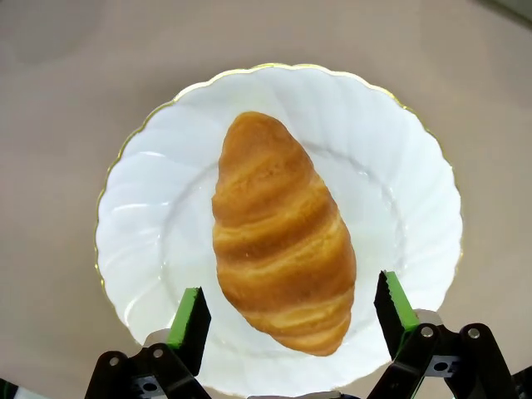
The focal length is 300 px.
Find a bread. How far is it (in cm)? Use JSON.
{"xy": [279, 233], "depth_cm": 12.4}
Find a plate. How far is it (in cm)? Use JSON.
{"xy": [399, 165], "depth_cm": 14.8}
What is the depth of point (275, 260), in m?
0.12
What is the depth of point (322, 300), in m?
0.13
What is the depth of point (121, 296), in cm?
16.7
